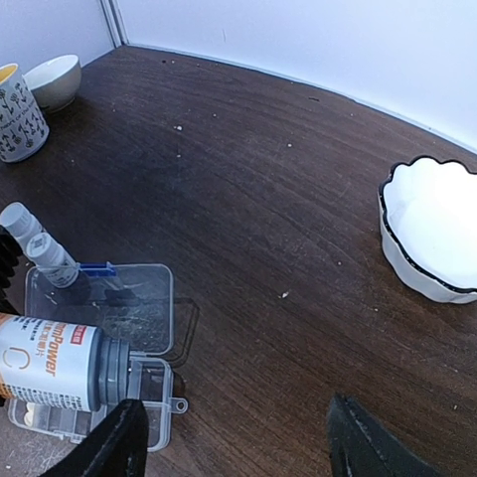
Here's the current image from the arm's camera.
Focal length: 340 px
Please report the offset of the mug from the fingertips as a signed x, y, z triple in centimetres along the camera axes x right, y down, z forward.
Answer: [-29.0, -22.1, 24.2]
